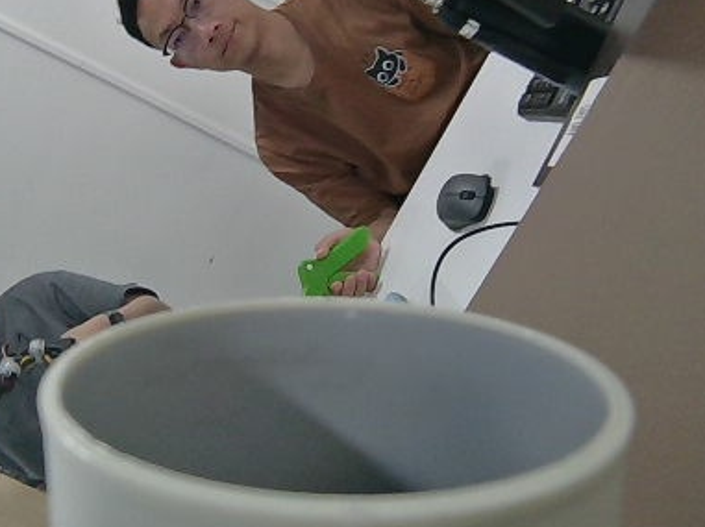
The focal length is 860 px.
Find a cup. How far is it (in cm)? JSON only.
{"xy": [300, 477], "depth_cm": 16.1}
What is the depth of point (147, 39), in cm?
149.1
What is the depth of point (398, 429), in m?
0.16
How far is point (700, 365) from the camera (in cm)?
36.6
